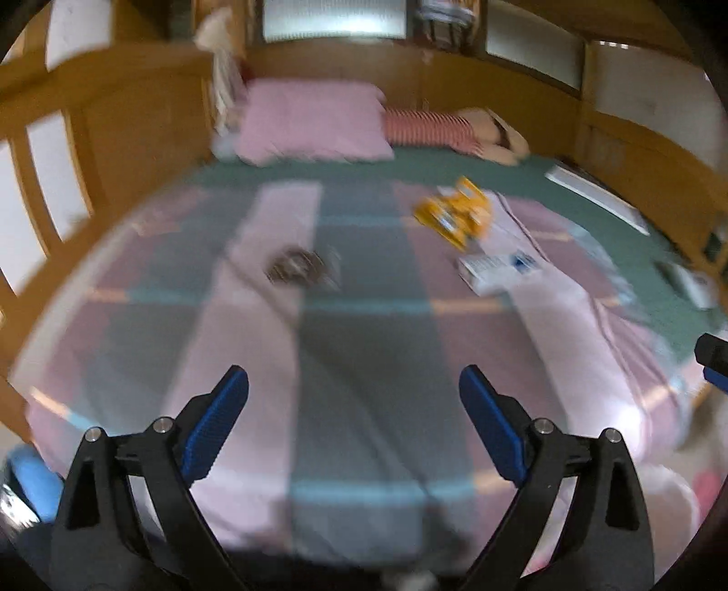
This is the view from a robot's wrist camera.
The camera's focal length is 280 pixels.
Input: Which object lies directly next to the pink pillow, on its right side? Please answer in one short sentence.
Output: A red striped object with beige parts lies next to the pink pillow.
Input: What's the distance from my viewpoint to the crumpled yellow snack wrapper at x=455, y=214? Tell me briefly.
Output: The depth of the crumpled yellow snack wrapper at x=455, y=214 is 42.2 centimetres.
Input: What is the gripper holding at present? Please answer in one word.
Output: Nothing
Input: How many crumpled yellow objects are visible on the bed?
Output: One object
